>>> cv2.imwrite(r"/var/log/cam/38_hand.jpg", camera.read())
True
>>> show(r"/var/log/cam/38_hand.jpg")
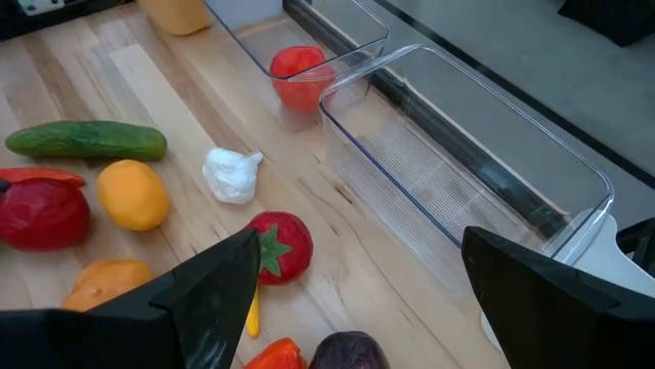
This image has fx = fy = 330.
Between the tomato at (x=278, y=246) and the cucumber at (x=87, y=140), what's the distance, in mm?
As the crow flies, the tomato at (x=278, y=246) to the cucumber at (x=87, y=140) is 254 mm.

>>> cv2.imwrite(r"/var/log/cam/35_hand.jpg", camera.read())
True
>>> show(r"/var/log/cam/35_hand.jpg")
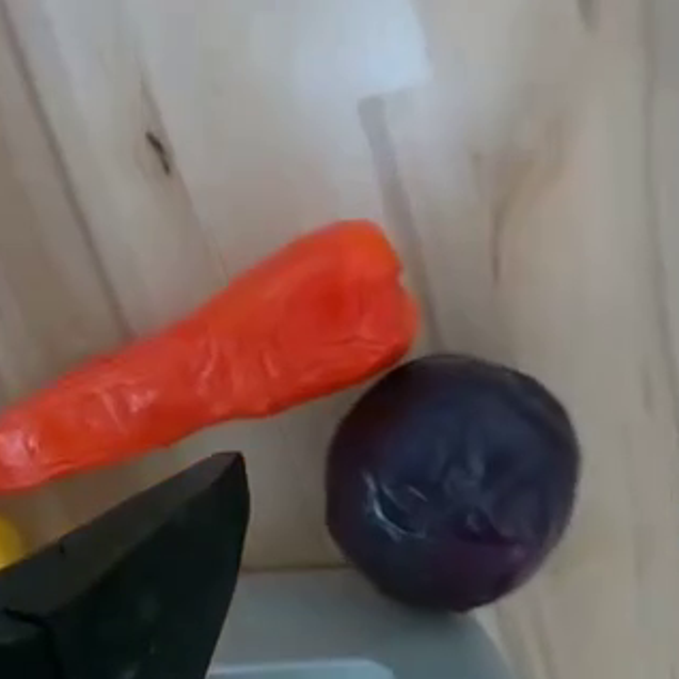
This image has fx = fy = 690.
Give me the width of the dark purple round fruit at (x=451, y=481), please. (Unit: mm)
The dark purple round fruit at (x=451, y=481) is approximately 58 mm in width.

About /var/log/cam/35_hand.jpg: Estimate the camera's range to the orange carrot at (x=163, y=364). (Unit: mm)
The orange carrot at (x=163, y=364) appears at a camera distance of 158 mm.

